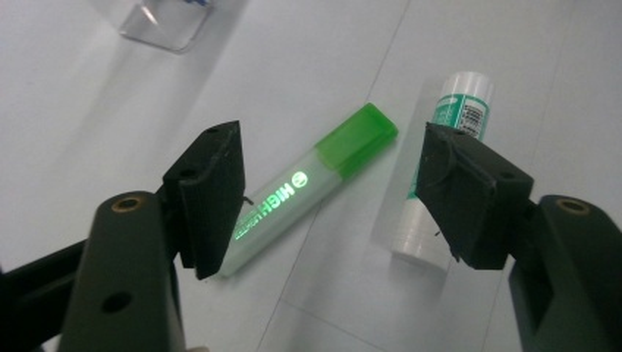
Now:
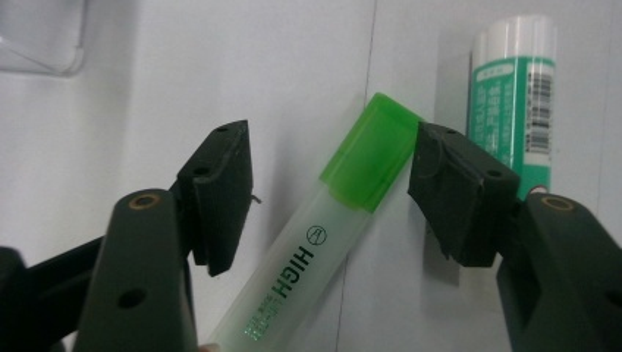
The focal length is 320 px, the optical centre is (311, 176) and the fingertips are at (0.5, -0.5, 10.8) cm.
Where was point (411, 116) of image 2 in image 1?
[386, 121]
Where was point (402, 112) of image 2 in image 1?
[382, 117]
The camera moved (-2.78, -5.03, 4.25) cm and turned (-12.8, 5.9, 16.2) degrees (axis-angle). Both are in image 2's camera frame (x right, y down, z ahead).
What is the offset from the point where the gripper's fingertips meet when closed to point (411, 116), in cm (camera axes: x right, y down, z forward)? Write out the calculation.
Match in image 1: (386, 121)
Lens distortion: small
Without the rotation = (386, 121) rotated by (12.8, -5.9, -16.2) degrees = (327, 30)
Shift in y = 30 - 116 = -86 px
Pixels from centre = 30 - 176 = -146 px
Depth = (focal length * move down - pixels from centre * move ahead) / shift = (320 * (-5.03) - (-146) * 4.25) / (-86) = (-1609.6 - (-620.5)) / (-86) = -989.1 / (-86) = 11.5 cm
Right of the camera = (x - centre x) * depth / focal length = (411 - 311) * 11.5 / 320 = 3.6 cm
Down from the camera = (y - centre y) * depth / focal length = (116 - 176) * 11.5 / 320 = -2.2 cm
Offset = (right, down, depth) - fingertips = (3.6, -2.2, 11.5) - (0.5, -0.5, 10.8) = (3.1, -1.7, 0.7) cm
Would the fingertips close on that exact spot? maybe
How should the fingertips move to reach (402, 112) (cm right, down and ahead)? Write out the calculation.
Match in image 1: (382, 117)
Lens distortion: small
Without the rotation = (382, 117) rotated by (12.8, -5.9, -16.2) degrees = (322, 27)
Shift in y = 27 - 112 = -85 px
Pixels from centre = 27 - 176 = -149 px
Depth = (focal length * move down - pixels from centre * move ahead) / shift = (320 * (-5.03) - (-149) * 4.25) / (-85) = (-1609.6 - (-633.25)) / (-85) = -976.35 / (-85) = 11.5 cm
Right of the camera = (x - centre x) * depth / focal length = (402 - 311) * 11.5 / 320 = 3.3 cm
Down from the camera = (y - centre y) * depth / focal length = (112 - 176) * 11.5 / 320 = -2.3 cm
Offset = (right, down, depth) - fingertips = (3.3, -2.3, 11.5) - (0.5, -0.5, 10.8) = (2.8, -1.8, 0.7) cm
Would the fingertips close on that exact spot? maybe
